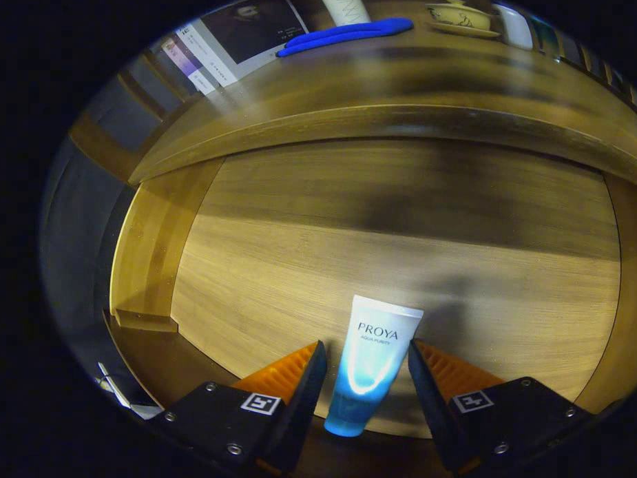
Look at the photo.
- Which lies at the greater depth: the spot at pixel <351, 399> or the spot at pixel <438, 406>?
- The spot at pixel <351, 399>
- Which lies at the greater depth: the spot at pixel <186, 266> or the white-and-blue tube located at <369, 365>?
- The spot at pixel <186, 266>
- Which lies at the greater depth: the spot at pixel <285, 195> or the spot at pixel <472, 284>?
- The spot at pixel <285, 195>
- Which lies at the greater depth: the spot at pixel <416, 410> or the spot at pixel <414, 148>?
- The spot at pixel <414, 148>
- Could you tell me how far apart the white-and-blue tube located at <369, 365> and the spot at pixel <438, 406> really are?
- 0.077 metres
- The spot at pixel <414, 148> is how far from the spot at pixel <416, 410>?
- 0.265 metres
